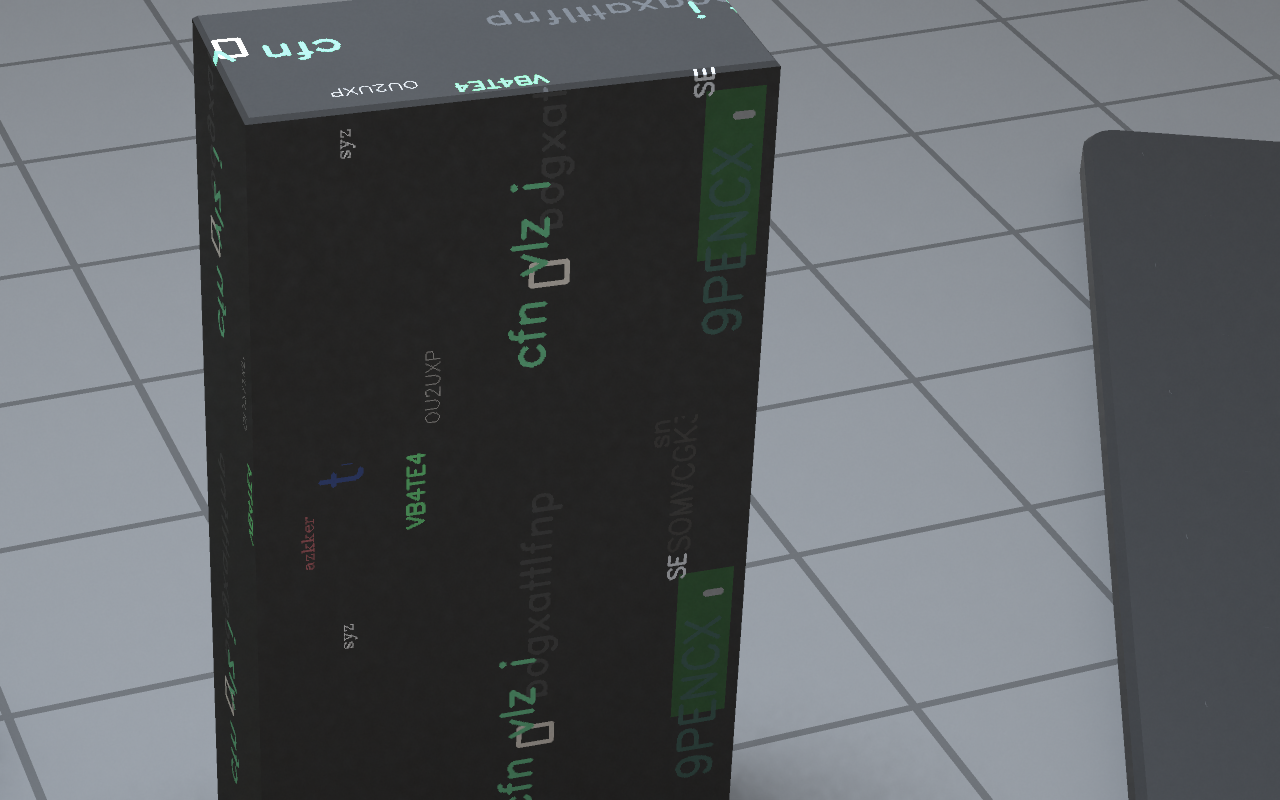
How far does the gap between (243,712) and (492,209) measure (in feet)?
0.375

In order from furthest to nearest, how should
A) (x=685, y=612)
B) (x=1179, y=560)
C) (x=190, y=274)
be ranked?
(x=190, y=274), (x=1179, y=560), (x=685, y=612)

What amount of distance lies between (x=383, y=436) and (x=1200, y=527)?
0.782 feet

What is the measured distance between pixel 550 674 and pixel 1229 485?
210 mm

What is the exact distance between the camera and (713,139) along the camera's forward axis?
0.551m

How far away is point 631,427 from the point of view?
0.576 meters

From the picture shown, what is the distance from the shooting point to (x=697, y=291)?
1.855ft

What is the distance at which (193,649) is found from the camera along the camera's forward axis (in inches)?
27.32

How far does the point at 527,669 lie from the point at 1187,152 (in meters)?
0.352

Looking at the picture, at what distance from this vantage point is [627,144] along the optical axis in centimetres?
54.6

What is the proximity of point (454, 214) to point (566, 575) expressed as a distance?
3.12 inches

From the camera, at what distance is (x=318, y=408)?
0.553 metres

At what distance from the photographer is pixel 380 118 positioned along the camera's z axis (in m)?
0.528

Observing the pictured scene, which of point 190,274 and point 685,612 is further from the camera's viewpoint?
point 190,274

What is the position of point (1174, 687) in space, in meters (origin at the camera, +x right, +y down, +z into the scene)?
(0.110, 0.059, 0.677)

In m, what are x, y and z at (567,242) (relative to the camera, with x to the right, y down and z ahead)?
(-0.012, -0.026, 0.552)

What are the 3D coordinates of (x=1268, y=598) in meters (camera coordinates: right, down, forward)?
(0.135, 0.043, 0.705)

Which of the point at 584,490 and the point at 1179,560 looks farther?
the point at 1179,560

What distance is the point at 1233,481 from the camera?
745 millimetres

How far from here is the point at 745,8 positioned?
979 mm

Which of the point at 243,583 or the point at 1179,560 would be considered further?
the point at 1179,560

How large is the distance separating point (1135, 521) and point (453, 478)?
0.703 feet

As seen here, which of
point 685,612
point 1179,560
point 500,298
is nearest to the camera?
point 500,298
